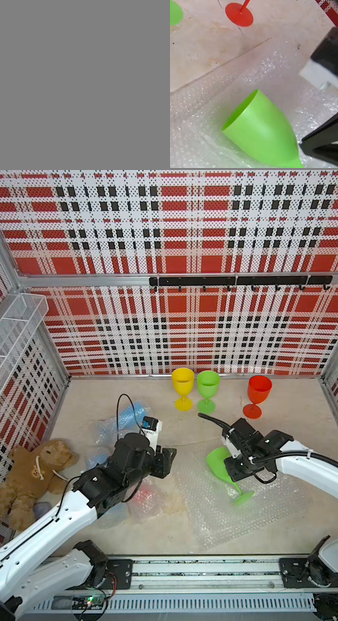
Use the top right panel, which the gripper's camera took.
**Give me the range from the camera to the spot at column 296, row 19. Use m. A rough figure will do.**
It's 0.63 m away.

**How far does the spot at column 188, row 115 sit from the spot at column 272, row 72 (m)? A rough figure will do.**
Roughly 0.22 m in a straight line.

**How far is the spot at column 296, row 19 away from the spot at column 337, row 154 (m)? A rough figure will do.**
That's roughly 0.43 m.

